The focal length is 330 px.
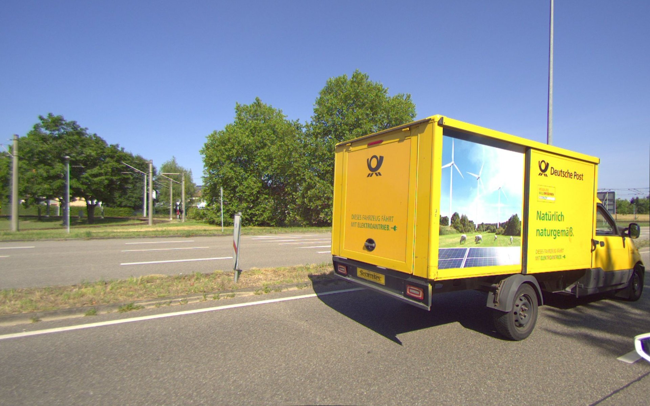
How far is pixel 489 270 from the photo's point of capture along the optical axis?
3.51 meters

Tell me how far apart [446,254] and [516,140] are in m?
1.54

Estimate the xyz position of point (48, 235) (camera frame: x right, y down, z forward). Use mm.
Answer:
(-13714, 1410, 16412)

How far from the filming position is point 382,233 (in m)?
2.82

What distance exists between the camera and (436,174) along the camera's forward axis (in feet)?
10.3

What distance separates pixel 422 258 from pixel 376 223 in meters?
0.62

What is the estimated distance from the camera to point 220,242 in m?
14.5

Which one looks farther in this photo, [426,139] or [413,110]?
[426,139]

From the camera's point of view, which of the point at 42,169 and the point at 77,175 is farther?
the point at 77,175

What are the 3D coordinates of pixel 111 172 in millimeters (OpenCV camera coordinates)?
(-31605, -4649, 48848)

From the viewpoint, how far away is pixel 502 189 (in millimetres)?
3615

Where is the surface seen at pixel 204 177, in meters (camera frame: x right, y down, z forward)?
(-16.93, -3.79, 46.06)

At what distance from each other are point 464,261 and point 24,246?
647 inches

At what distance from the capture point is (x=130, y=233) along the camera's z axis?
18.1 meters

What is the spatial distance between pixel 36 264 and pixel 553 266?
10.9 meters

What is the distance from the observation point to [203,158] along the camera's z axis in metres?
46.5

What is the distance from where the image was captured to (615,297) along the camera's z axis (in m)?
5.62

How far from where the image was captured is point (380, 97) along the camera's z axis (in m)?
2.64

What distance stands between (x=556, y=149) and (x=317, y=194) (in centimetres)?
325

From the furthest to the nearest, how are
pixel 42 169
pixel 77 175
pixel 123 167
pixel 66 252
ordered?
pixel 123 167 > pixel 77 175 > pixel 42 169 > pixel 66 252

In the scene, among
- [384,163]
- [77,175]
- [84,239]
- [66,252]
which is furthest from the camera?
[77,175]

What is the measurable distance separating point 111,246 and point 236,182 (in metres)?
36.2

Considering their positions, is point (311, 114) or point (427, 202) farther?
point (427, 202)
